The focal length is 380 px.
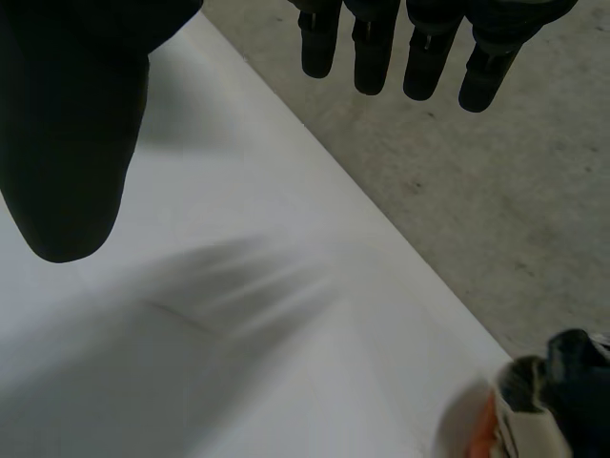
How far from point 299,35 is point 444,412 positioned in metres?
0.66

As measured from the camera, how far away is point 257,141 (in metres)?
0.48

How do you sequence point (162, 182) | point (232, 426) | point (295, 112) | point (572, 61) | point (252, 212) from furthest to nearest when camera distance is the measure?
point (295, 112)
point (572, 61)
point (252, 212)
point (162, 182)
point (232, 426)

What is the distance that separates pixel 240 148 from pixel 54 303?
0.945 feet

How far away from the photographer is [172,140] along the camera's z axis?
33.7cm

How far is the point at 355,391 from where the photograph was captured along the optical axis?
26.9 centimetres

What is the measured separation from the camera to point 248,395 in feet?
0.68

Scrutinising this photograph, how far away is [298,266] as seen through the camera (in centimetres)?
33.4

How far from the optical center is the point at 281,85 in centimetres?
73.3

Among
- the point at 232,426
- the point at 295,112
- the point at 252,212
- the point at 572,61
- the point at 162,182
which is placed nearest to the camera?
the point at 232,426

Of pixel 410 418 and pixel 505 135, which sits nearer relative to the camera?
pixel 410 418

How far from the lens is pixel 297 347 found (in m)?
0.26

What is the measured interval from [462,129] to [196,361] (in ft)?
1.80

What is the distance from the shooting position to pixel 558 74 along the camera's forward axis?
52.7cm

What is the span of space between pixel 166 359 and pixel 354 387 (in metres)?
0.14

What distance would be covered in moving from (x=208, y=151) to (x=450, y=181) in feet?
1.35

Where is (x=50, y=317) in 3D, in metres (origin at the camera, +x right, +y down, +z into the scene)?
(-0.111, 0.041, 0.165)

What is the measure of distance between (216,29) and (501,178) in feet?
2.07

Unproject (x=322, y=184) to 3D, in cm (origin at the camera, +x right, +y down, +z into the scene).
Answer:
(3.0, -5.9, 53.5)

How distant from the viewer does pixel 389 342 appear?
352 millimetres

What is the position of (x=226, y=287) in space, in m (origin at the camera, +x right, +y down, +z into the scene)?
(-0.051, 0.042, 0.254)

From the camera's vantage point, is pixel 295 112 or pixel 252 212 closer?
pixel 252 212

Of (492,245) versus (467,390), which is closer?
(467,390)
